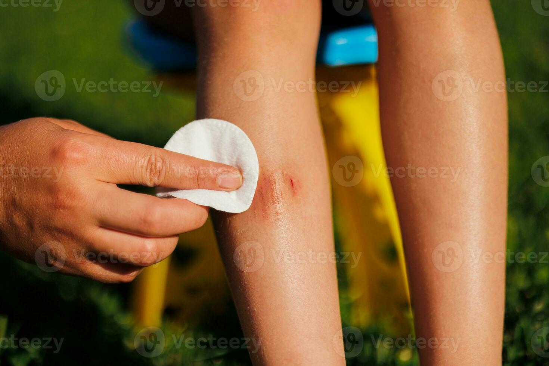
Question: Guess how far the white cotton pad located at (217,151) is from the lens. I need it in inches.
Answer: Depth: 17 in.

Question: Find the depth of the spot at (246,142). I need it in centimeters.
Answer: About 42 cm.

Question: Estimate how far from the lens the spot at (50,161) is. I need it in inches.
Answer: 16 in, roughly.

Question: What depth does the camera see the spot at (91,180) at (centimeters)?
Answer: It's about 40 cm away.

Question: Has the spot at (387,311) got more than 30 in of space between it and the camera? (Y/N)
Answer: N

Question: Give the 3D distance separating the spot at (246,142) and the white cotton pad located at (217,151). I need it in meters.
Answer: Roughly 0.02 m.

